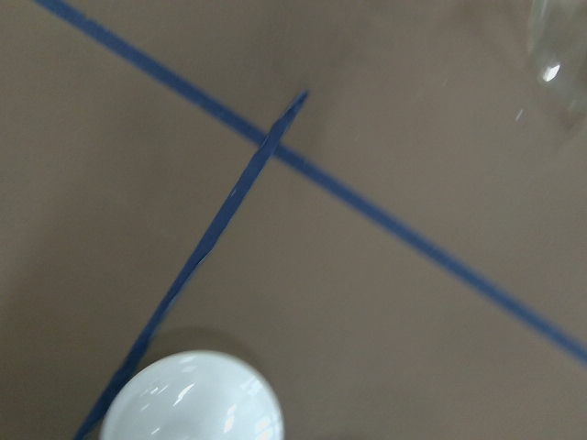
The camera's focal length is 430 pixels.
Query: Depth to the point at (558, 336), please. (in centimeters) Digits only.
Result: 32.0
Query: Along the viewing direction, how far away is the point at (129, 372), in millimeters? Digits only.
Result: 254
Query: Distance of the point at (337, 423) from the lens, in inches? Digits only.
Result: 11.1
